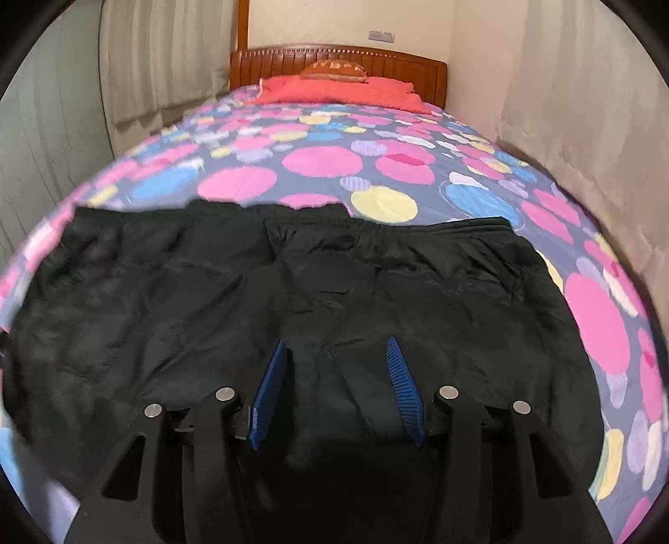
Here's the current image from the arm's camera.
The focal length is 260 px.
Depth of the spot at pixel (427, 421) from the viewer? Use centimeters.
The camera is 6.2 cm from the spot at pixel (427, 421).

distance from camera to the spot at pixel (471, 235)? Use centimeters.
Estimated at 21.4 cm.

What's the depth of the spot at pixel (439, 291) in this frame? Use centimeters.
About 17.1 cm from the camera.

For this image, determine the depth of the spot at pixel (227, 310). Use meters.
Roughly 0.136 m.

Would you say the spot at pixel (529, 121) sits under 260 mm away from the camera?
nope

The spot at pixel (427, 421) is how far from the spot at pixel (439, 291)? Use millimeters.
123 mm

